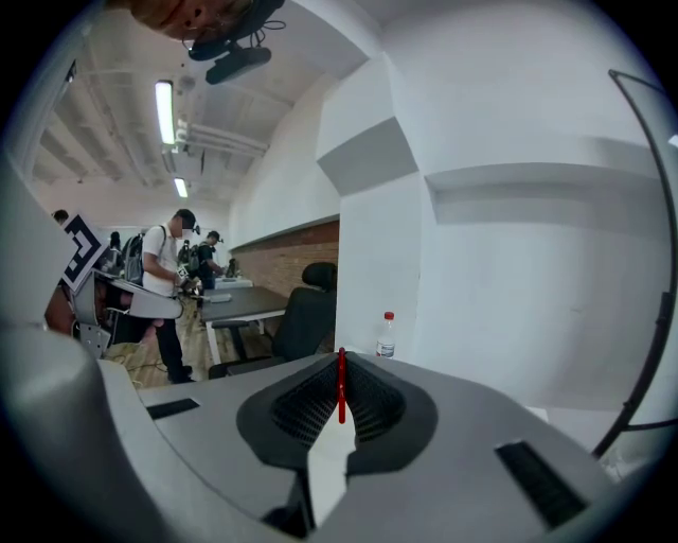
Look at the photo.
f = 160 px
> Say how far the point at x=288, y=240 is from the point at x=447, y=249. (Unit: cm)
133.6 cm.
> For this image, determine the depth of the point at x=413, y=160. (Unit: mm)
449 mm.
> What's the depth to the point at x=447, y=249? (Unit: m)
0.556 m.
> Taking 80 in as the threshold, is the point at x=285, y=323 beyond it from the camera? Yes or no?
No.
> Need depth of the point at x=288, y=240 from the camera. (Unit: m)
1.489 m.
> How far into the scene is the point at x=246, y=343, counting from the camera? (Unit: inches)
74.9 in.
